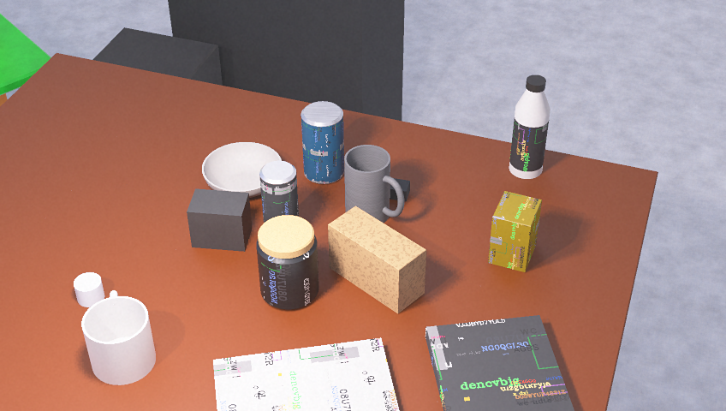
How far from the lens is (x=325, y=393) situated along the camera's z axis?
4.522 ft

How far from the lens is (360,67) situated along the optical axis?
259.1 cm

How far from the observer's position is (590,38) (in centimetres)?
358.4

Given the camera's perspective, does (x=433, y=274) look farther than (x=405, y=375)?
Yes

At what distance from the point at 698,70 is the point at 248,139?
207.0 centimetres

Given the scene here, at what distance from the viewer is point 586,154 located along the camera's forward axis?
122.02 inches

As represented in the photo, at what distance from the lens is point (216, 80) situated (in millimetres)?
2605

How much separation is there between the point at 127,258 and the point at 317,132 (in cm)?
34.4

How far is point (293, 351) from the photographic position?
4.702ft

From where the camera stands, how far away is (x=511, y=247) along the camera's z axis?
155.1 centimetres

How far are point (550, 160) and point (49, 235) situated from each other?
0.810 m

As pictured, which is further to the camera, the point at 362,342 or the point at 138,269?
the point at 138,269

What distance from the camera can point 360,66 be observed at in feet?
8.494

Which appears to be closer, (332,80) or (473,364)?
(473,364)

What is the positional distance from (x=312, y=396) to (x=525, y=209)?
1.370 ft

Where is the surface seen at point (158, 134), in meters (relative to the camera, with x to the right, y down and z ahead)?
(-0.349, -0.121, 1.834)

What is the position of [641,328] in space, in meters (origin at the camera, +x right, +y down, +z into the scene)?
(0.669, 0.295, 2.578)
